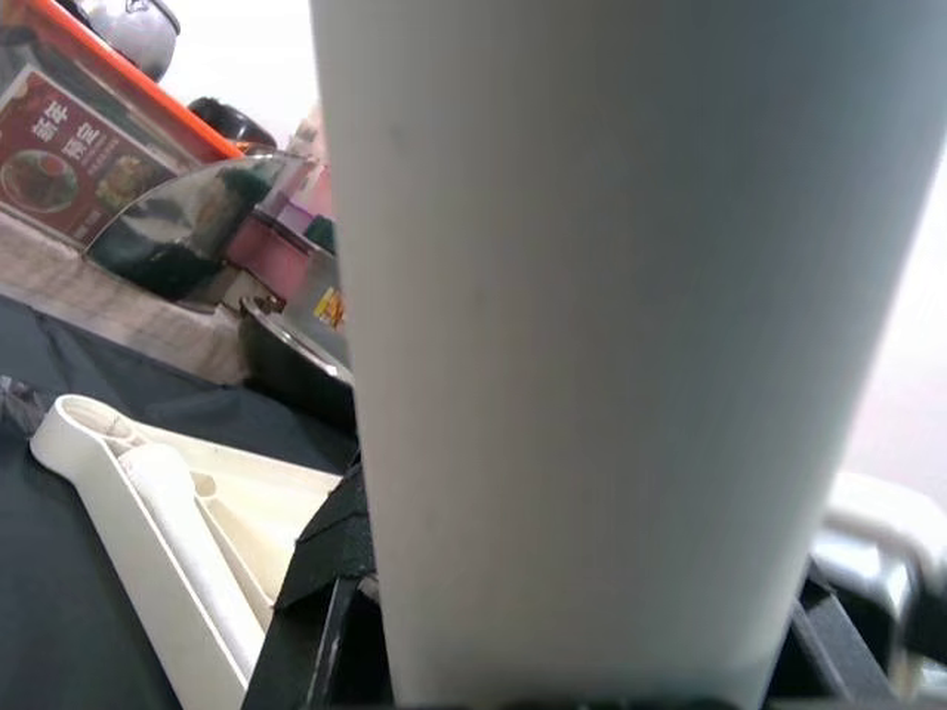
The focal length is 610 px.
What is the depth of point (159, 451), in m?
0.410
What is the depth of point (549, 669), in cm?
6.1
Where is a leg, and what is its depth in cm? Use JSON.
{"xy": [592, 339], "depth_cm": 4.9}
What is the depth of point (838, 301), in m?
0.049
